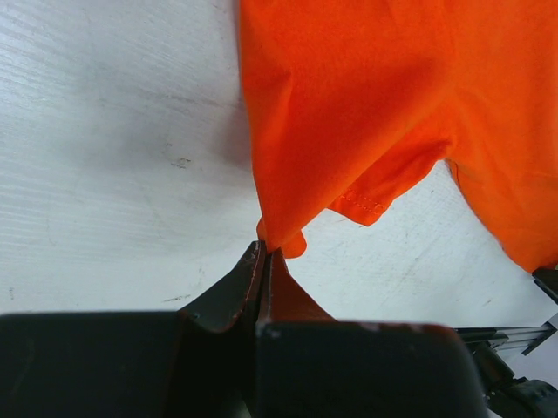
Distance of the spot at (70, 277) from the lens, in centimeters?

19.1 cm

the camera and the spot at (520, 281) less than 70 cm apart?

yes

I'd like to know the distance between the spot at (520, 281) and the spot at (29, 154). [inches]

22.7 in

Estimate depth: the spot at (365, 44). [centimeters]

16.8 cm

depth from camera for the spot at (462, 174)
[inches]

10.5 in

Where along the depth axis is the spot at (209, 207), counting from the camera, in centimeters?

19.8 cm

